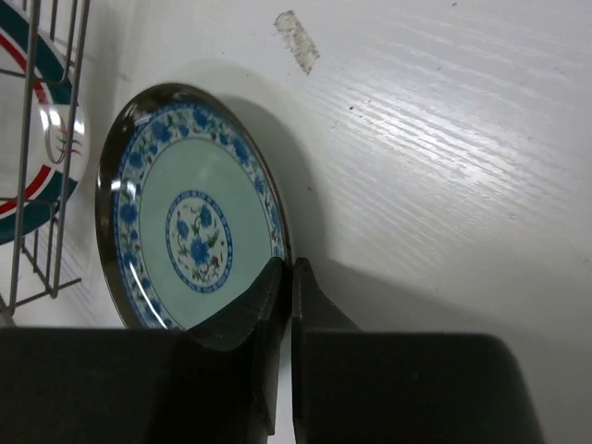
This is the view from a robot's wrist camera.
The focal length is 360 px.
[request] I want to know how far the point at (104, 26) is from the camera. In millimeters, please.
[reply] Approx. 240 millimeters
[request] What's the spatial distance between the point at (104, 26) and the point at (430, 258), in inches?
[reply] Approx. 10.0 inches
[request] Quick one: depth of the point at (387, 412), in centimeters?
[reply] Approx. 2.9 centimeters
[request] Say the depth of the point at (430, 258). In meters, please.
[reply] Approx. 0.121 meters
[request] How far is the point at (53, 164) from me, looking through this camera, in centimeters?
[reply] Approx. 24.5 centimeters
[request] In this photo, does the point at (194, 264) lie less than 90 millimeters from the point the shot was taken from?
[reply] No
